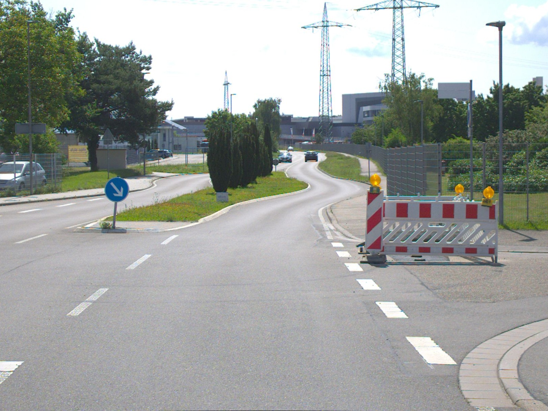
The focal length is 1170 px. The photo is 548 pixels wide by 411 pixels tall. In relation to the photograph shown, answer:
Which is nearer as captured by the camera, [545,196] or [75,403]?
[75,403]

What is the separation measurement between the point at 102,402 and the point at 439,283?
9.17 m

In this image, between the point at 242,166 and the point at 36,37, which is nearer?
the point at 242,166

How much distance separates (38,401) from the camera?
26.1 ft

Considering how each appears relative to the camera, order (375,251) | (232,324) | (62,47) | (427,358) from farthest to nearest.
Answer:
(62,47), (375,251), (232,324), (427,358)

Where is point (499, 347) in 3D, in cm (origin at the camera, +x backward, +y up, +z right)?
(-1060, -127, 203)

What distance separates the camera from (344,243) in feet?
82.0

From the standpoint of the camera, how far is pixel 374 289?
1558 cm

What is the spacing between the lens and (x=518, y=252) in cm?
2280

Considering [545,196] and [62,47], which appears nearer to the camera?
[545,196]

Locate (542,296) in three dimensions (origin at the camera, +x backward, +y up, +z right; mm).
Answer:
(-14991, -1146, 3416)

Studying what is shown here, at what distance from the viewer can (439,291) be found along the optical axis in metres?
15.6

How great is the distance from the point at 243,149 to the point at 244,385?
2104 inches

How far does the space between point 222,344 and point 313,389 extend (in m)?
2.26

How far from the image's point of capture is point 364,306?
13.7 m

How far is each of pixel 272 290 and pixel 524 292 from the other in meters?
3.31

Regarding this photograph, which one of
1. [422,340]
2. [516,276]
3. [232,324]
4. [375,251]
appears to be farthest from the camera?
[375,251]

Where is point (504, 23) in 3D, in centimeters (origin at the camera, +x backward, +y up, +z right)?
(-2902, 446, 569)

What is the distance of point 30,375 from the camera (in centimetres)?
890

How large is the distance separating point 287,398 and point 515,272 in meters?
10.8

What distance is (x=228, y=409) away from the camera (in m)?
7.75

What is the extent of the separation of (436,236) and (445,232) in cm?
25

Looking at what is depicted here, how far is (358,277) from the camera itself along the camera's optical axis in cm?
1720
